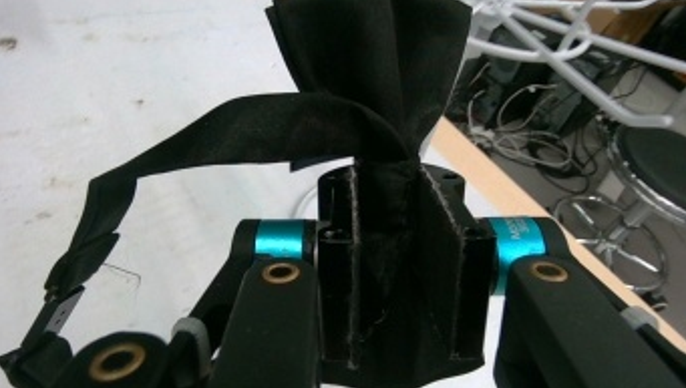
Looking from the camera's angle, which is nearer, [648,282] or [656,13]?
[648,282]

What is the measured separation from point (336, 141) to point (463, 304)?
0.134ft

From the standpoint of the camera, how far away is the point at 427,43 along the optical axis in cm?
9.5

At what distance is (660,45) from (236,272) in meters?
2.949

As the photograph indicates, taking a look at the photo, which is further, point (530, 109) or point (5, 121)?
point (530, 109)

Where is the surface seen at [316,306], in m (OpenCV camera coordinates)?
(-0.004, 0.016, 0.064)

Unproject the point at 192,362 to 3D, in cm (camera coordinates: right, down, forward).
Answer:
(-2.2, 2.4, 6.3)

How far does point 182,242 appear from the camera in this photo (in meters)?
0.318

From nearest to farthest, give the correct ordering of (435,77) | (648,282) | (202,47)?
(435,77) < (202,47) < (648,282)

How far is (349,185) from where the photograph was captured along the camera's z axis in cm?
9.3

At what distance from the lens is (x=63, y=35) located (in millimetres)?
456

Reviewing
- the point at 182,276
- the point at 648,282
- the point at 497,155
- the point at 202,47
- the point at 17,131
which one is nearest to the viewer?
the point at 182,276

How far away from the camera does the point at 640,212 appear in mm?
1067

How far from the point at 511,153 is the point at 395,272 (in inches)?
66.06

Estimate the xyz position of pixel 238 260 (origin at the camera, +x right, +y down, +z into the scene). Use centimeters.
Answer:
(-2.0, 1.3, 8.3)

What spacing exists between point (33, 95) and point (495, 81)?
1.527 metres

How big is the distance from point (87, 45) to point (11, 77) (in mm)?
84

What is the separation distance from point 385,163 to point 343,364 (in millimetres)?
44

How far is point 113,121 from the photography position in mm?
385

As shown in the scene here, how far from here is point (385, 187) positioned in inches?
3.73

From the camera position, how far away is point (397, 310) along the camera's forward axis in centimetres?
9.3

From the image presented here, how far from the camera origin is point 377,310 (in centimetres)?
9.3
